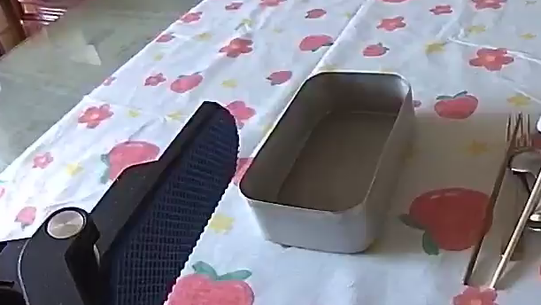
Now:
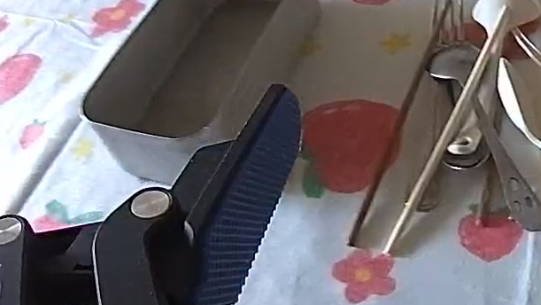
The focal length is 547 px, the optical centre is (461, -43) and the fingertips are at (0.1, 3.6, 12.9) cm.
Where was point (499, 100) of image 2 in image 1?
out of view
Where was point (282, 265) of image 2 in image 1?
[414, 301]
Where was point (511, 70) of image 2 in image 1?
out of view
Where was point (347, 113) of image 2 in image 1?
[448, 197]
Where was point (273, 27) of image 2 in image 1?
[391, 137]
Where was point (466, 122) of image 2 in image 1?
[540, 201]
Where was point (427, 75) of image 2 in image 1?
[508, 171]
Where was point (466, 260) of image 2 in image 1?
out of view
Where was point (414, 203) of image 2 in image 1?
[508, 255]
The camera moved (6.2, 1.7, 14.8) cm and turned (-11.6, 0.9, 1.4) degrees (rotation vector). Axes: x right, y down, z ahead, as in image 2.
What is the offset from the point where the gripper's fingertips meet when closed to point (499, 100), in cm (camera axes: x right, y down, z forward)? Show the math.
Same point in image 1: out of view, so can't triangulate
Estimated depth ≈ 35.0 cm
Right of the camera ≈ 2.5 cm
Down from the camera ≈ 9.4 cm
From the fingertips = (right, down, depth) - fingertips = (2.5, 9.4, 35.0) - (0.1, 3.6, 12.9) = (2.4, 5.8, 22.1) cm
Would the fingertips close on that exact spot? no
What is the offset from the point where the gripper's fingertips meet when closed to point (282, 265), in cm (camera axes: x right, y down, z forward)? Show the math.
Same point in image 1: (414, 301)
Lens distortion: too large to triangulate
Estimated depth ≈ 25.6 cm
Right of the camera ≈ -9.9 cm
Down from the camera ≈ 17.0 cm
From the fingertips = (right, down, depth) - fingertips = (-9.9, 17.0, 25.6) - (0.1, 3.6, 12.9) = (-10.0, 13.4, 12.7) cm
Would the fingertips close on that exact spot? no
